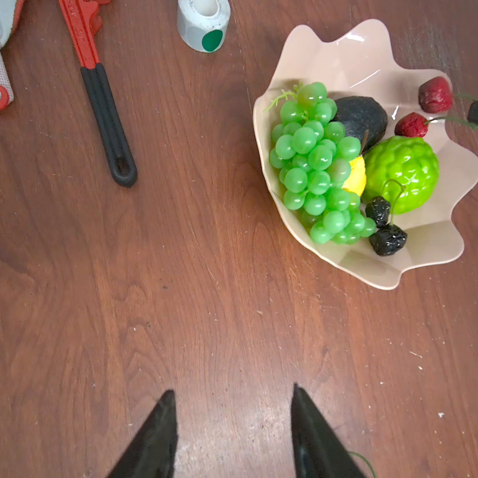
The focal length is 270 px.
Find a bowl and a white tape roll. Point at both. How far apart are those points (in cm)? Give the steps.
Bowl: pixel (352, 63), depth ≈ 31.2 cm
White tape roll: pixel (203, 15), depth ≈ 27.8 cm
Offset in the image plane ≈ 17.0 cm
Depth offset = 31.2 − 27.8 = 3.4 cm
Straight-line distance = √(offset in the image plane² + depth offset²) = √(17.0² + 3.4²) = 17.3 cm
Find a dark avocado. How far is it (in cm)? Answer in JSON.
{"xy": [363, 115], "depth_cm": 27.0}
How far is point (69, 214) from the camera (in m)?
0.244
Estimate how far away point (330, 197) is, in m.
0.232
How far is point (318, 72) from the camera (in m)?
0.298
